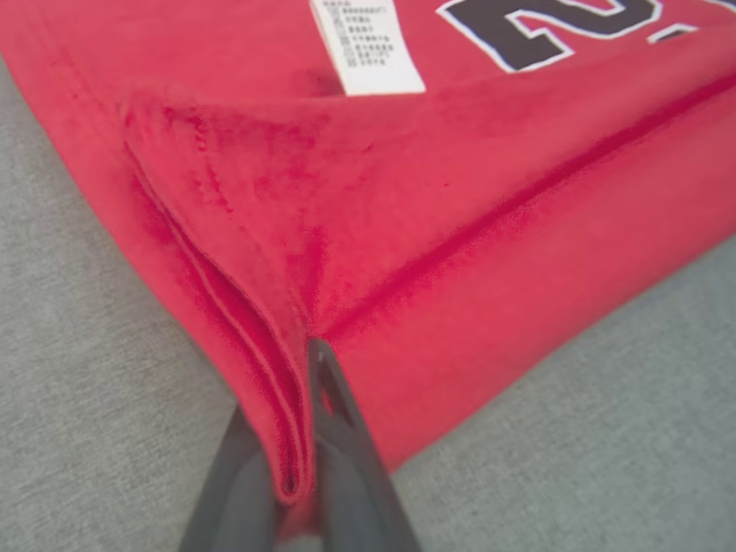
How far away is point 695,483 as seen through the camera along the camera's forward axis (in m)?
0.126

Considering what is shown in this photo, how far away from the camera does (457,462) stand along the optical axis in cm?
11.7

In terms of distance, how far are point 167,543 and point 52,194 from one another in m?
0.099

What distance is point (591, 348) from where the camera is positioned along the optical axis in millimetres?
135

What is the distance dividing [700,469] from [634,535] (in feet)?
0.082

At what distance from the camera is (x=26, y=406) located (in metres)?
0.105

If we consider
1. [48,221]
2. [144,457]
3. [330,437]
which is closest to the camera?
[330,437]

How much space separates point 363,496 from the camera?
67 millimetres

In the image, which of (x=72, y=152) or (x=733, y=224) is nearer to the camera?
(x=72, y=152)

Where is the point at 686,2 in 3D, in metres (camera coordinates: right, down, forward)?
(0.113, -0.098, 0.186)

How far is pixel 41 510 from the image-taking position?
0.317 ft

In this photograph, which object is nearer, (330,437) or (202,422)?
(330,437)

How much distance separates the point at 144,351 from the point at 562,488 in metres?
0.105

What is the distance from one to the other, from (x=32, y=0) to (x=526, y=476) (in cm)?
21.0

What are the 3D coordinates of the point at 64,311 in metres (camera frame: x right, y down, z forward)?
(-0.078, 0.009, 0.116)

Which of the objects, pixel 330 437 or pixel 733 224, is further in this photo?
pixel 733 224

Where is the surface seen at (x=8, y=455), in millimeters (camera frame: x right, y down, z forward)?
(-82, 41, 100)

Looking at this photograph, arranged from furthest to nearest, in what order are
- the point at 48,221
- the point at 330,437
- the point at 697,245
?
the point at 697,245 → the point at 48,221 → the point at 330,437

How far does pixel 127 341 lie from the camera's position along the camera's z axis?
0.115m

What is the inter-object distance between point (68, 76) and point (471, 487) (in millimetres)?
161

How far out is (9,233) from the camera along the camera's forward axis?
0.123m

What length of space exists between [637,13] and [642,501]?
15.7cm

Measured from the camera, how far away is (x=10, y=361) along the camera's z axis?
10.8 cm
